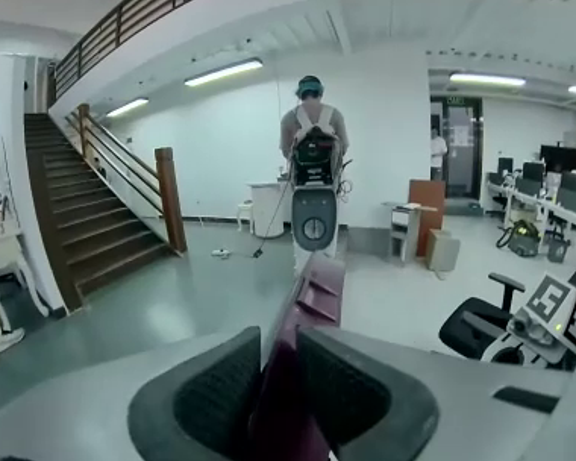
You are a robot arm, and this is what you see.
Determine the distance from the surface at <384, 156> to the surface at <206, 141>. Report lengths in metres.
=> The estimated distance from the surface at <206, 141> to the surface at <384, 156> is 2.71 m.
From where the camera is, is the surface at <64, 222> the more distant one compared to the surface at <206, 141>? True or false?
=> false
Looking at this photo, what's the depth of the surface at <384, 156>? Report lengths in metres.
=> Looking through the camera, the surface at <384, 156> is about 2.70 m away.
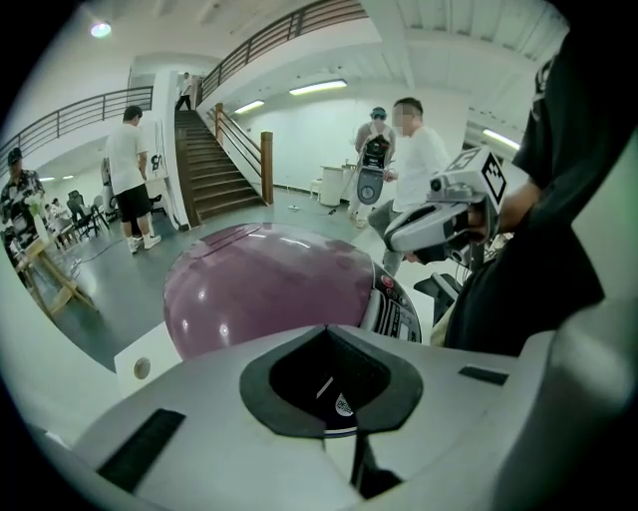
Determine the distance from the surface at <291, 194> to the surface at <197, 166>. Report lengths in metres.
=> The estimated distance from the surface at <197, 166> to the surface at <291, 194> is 2.08 m.
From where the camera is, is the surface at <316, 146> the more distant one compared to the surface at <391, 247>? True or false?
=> true
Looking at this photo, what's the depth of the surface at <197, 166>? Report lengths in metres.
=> Looking through the camera, the surface at <197, 166> is about 2.12 m away.
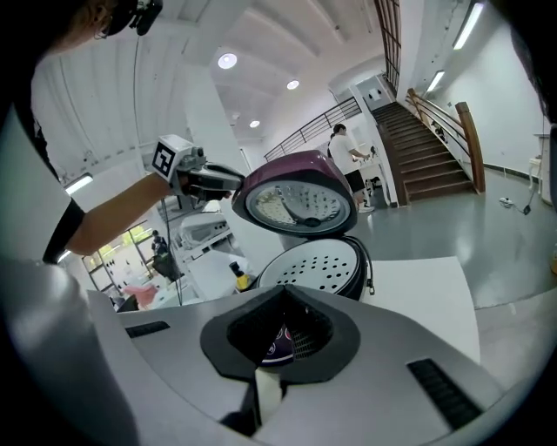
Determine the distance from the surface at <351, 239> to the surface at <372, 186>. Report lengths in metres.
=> The estimated distance from the surface at <372, 186> to the surface at <351, 239> is 3.44 m.
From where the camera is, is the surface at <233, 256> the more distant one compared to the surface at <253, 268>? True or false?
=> true
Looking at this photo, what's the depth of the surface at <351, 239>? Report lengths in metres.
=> Looking through the camera, the surface at <351, 239> is about 0.33 m away.
